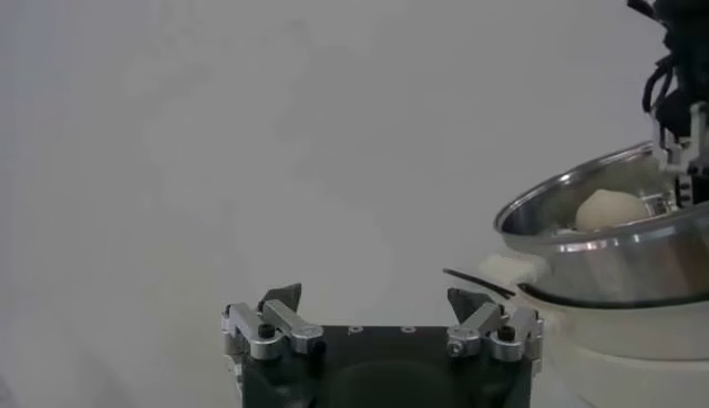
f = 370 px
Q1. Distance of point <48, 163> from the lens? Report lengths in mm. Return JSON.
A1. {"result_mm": 625}

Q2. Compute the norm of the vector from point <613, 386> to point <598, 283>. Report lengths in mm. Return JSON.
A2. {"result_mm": 116}

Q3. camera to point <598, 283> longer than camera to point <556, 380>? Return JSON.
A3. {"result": false}

